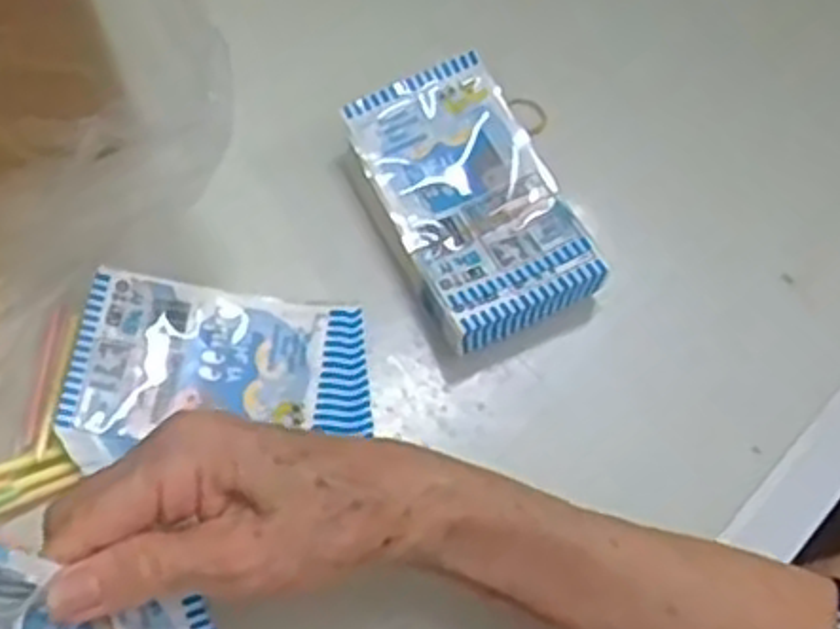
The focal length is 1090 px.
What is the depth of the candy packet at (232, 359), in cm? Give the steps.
Opposite edges: (62, 381), (367, 351)
Physical span ≈ 12.1 cm
Apparent span = √((367 − 62)² + (381 − 351)²) = 306 px
Depth = focal length × physical span ÷ apparent span = 1090 × 12.1 ÷ 306 = 43.1 cm
